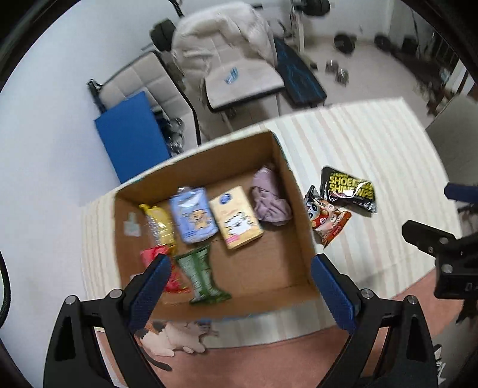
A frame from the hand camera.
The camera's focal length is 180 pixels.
[request] From the camera's viewpoint, would 'go right of the yellow tissue pack' be a good hint for finding the yellow packet at pixel (158, 226)?
[reply] No
[request] If a gradient fades the image to black at its bottom edge, which of the yellow tissue pack or the red packet at pixel (175, 282) would be dimmed more?
[reply] The red packet
